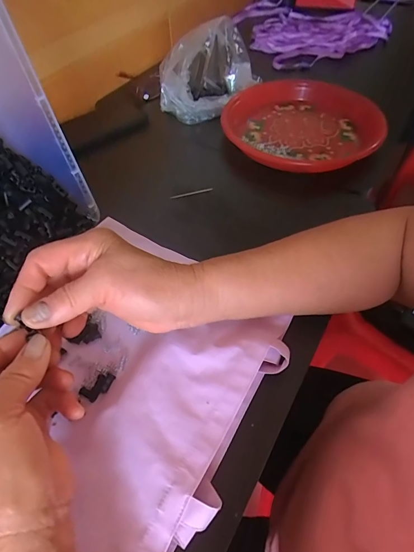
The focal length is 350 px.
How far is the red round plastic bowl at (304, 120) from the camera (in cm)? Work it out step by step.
Opposite edges: (221, 125), (387, 125)
Physical size ~ 25.2 cm
Apparent size = 387 - 221 = 166 px
Depth = focal length * physical size / apparent size = 350 * 25.2 / 166 = 53.1 cm
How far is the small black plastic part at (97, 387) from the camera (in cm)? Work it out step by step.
Opposite edges: (83, 397), (113, 374)
Physical size ~ 3.3 cm
Apparent size = sqrt((113 - 83)**2 + (397 - 374)**2) = 38 px
Depth = focal length * physical size / apparent size = 350 * 3.3 / 38 = 30.4 cm
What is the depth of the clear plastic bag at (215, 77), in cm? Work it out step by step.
Opposite edges: (161, 110), (242, 40)
Physical size ~ 17.0 cm
Apparent size = sqrt((242 - 161)**2 + (110 - 40)**2) = 107 px
Depth = focal length * physical size / apparent size = 350 * 17.0 / 107 = 55.6 cm
